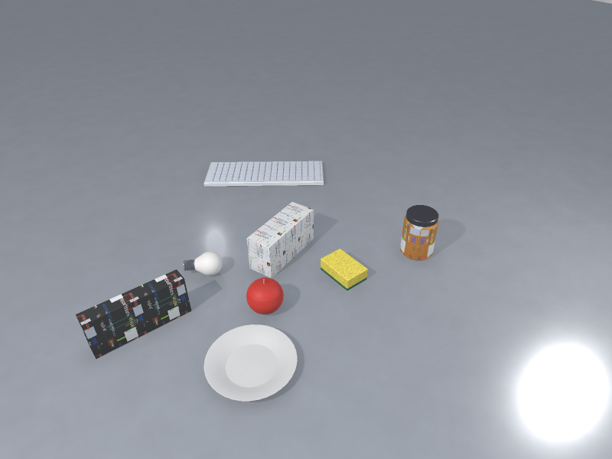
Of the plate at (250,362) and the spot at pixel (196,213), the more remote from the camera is the spot at pixel (196,213).
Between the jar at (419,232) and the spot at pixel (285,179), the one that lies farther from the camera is the spot at pixel (285,179).
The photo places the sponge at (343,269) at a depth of 104 centimetres.
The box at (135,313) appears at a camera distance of 89 centimetres.
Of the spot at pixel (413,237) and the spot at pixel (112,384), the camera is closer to the spot at pixel (112,384).
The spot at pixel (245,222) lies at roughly 124 centimetres from the camera.
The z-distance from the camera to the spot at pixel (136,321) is 90 centimetres.
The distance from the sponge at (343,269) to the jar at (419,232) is 19 centimetres.
